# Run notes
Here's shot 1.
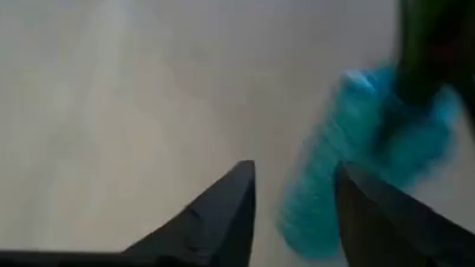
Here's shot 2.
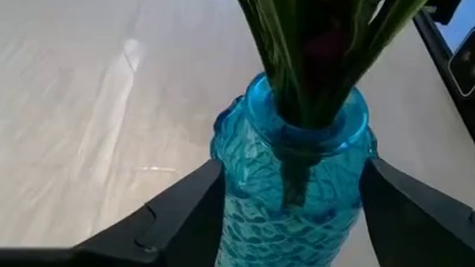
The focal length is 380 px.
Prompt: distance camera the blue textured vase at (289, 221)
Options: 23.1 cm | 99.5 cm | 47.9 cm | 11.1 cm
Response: 11.1 cm

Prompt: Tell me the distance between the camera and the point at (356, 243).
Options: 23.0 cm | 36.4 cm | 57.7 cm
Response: 23.0 cm

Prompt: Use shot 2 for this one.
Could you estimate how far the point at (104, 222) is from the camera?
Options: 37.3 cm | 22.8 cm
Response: 22.8 cm

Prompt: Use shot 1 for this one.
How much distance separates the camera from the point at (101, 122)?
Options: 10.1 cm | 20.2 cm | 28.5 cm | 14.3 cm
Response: 28.5 cm

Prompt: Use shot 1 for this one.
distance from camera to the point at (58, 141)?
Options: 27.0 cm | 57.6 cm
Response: 27.0 cm

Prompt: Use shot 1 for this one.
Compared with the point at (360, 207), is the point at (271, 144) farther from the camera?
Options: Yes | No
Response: Yes

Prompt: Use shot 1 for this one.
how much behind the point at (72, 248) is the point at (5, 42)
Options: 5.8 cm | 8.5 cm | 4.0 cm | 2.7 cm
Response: 8.5 cm

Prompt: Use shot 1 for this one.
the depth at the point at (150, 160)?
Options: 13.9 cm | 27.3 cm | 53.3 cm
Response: 27.3 cm

